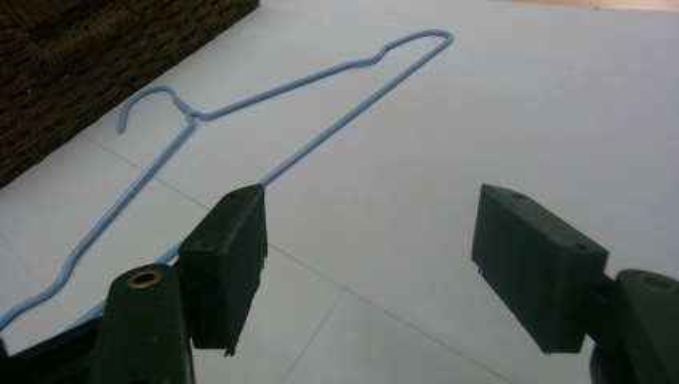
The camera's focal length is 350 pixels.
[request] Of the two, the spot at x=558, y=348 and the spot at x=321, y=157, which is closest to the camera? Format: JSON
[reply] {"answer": "spot at x=558, y=348"}
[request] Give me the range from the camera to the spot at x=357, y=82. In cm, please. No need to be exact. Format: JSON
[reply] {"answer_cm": 28}
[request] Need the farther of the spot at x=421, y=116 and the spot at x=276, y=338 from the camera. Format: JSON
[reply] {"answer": "spot at x=421, y=116"}
